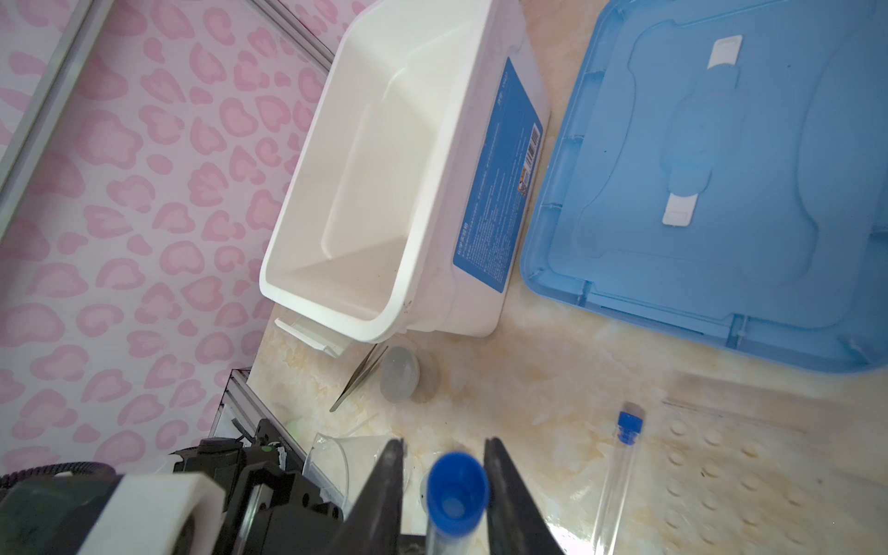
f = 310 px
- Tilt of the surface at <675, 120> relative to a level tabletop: 1 deg
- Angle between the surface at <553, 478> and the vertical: 90 deg
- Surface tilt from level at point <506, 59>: 83 deg
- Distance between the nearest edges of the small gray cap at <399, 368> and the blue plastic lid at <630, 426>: 21.5 cm
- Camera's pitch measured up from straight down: 42 deg
